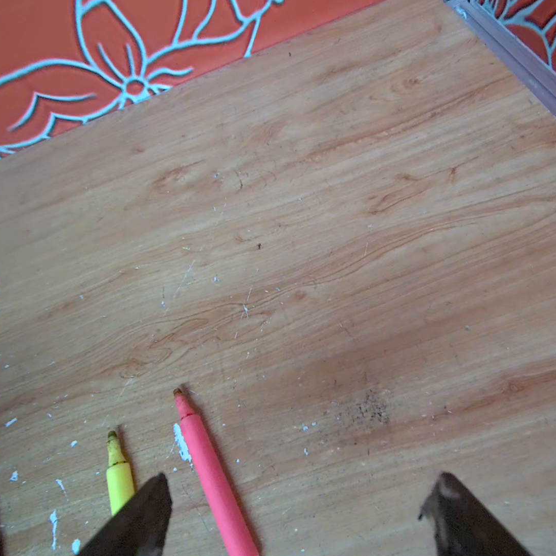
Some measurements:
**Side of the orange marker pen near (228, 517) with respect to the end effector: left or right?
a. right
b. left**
b.

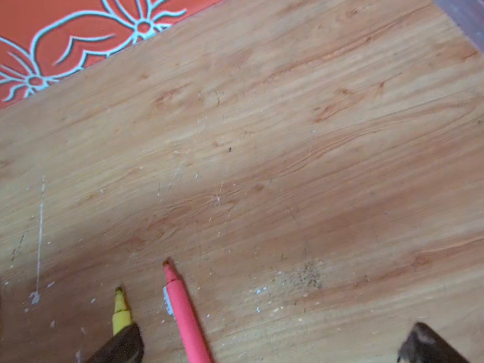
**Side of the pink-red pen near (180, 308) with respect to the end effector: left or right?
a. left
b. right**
a.

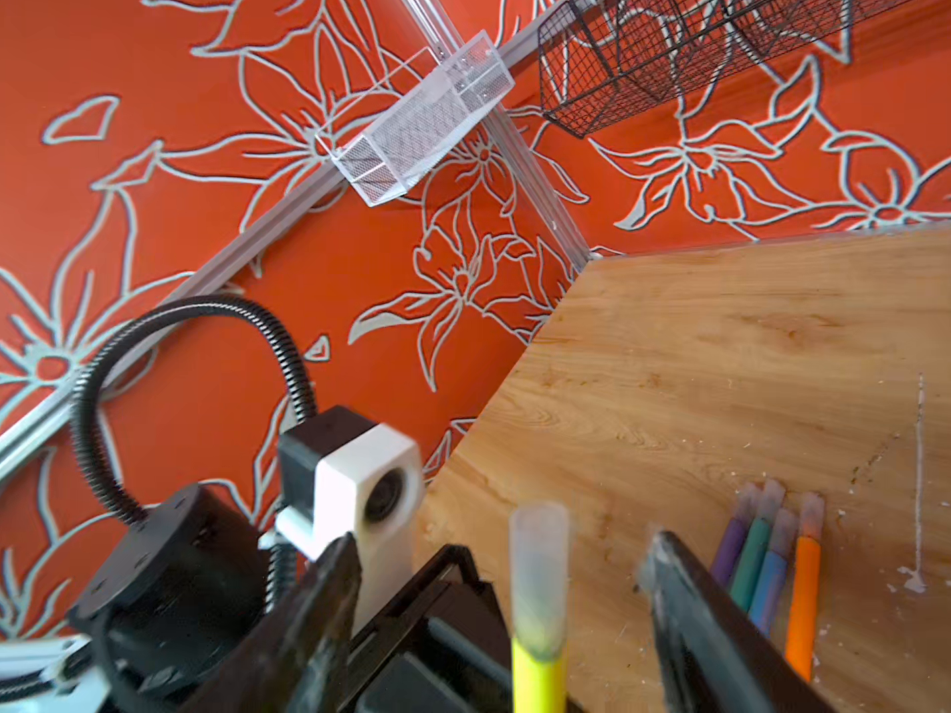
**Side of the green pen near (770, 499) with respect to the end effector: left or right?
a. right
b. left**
a.

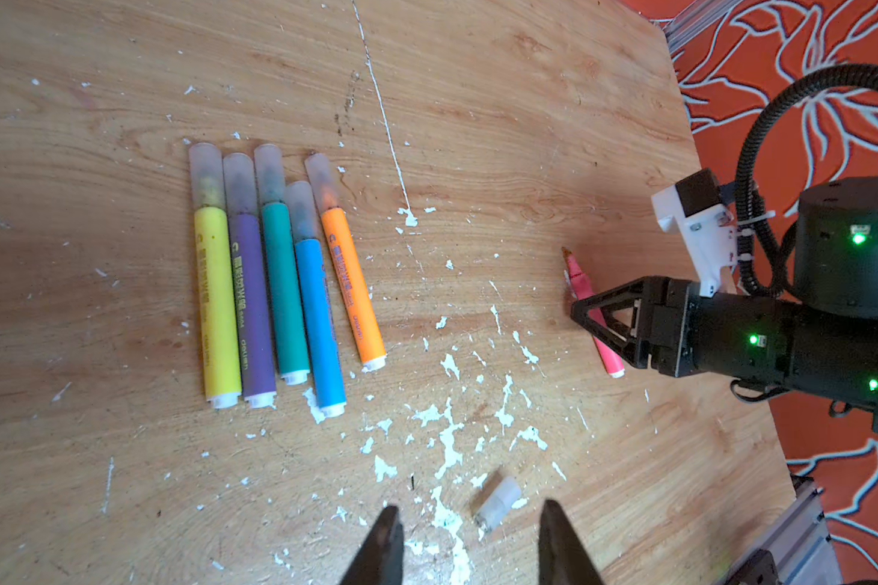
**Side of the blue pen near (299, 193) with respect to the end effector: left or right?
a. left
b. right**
a.

